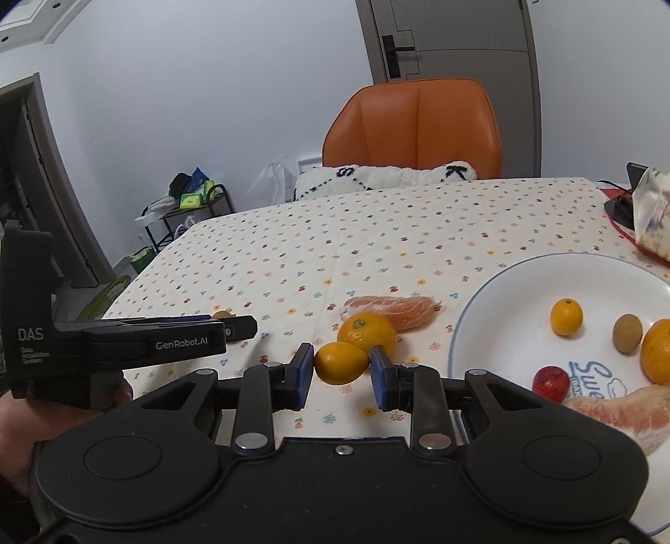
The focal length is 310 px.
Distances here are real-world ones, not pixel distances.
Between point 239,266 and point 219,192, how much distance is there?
1638 millimetres

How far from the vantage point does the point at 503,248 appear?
286 mm

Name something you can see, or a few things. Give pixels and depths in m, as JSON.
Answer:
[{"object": "white plate", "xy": [494, 301], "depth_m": 0.188}, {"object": "peeled segment", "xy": [390, 312], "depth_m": 0.220}, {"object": "small yellow-orange citrus", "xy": [341, 362], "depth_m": 0.134}]

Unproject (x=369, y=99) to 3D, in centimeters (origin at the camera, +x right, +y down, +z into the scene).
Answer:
(6.8, -47.3, 74.0)

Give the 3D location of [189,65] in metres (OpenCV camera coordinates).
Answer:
(-0.911, -1.242, 1.357)

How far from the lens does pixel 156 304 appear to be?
337mm

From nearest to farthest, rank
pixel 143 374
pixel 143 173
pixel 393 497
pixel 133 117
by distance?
pixel 393 497, pixel 143 374, pixel 133 117, pixel 143 173

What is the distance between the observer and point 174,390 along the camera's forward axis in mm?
76

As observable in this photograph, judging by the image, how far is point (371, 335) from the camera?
0.19 metres

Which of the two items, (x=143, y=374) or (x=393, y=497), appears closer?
(x=393, y=497)

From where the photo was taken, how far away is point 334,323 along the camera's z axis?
9.94 inches

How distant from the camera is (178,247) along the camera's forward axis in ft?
1.54

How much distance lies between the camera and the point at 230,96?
4.851 feet

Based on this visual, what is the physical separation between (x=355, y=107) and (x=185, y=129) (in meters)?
1.41

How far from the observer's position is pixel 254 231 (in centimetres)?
44.4

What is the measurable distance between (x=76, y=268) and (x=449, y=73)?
3336 millimetres

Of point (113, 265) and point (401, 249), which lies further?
point (113, 265)

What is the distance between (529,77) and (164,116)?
2.15 metres
